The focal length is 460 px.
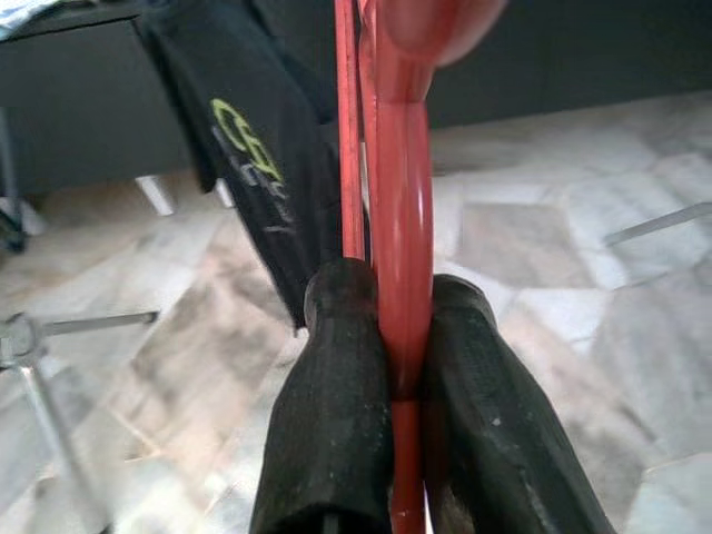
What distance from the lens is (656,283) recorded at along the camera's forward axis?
3.024 feet

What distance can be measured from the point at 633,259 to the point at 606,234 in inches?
3.32

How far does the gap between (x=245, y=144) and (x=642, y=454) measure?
79.5 cm

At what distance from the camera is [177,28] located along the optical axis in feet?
0.925

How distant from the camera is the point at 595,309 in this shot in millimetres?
904

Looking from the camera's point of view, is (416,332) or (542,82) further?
(542,82)

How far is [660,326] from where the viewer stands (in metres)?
0.864

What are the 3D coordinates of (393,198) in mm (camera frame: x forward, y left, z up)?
(64, -5, 10)

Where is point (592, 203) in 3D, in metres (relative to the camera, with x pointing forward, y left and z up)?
(1.085, -0.573, 0.154)

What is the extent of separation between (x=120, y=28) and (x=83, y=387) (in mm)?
717

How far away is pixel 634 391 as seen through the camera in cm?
79.9

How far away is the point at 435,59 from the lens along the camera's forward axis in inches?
2.54

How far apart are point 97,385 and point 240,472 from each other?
0.393 metres

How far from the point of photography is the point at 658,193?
1.074 metres

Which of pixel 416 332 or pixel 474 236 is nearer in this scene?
pixel 416 332

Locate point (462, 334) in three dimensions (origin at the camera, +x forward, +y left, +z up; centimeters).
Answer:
(6.6, -1.6, -1.0)

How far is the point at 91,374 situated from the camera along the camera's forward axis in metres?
0.972

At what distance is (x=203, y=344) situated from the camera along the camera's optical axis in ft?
3.222

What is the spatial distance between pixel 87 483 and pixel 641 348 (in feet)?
3.308

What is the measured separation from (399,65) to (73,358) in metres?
1.161

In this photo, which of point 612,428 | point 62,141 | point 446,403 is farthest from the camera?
point 62,141

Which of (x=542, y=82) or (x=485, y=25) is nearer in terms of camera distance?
(x=485, y=25)

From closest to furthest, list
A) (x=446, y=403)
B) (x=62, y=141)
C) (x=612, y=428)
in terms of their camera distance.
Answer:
(x=446, y=403), (x=612, y=428), (x=62, y=141)
